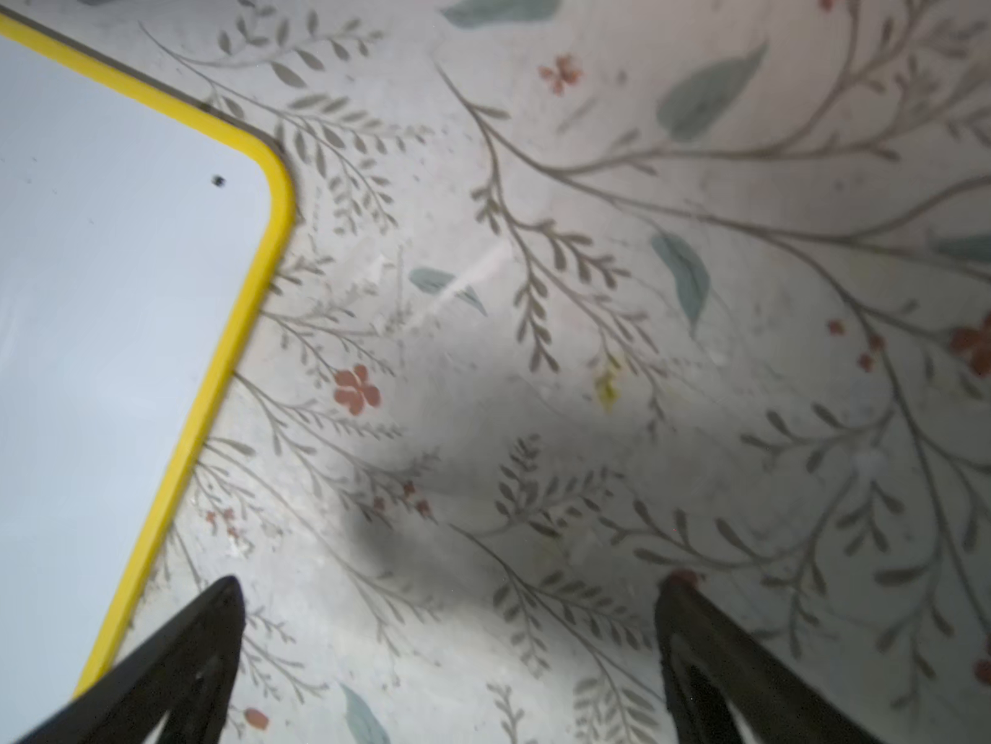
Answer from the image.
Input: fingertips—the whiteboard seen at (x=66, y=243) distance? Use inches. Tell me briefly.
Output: Something like 6.3 inches.
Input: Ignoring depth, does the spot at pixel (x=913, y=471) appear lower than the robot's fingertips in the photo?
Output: No.
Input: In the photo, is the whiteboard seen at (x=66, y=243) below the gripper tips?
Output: No.
